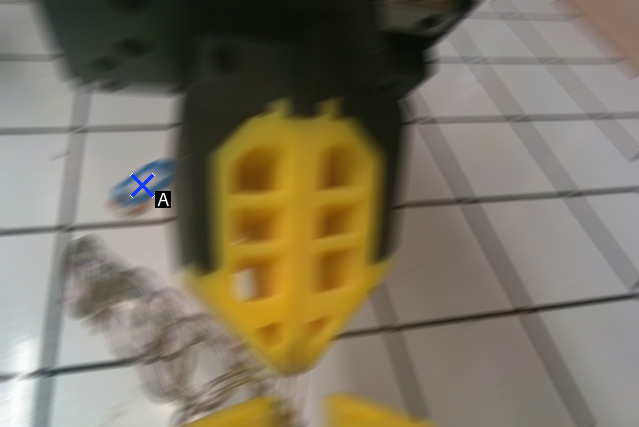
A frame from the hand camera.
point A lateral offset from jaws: 4.4 inches to the left
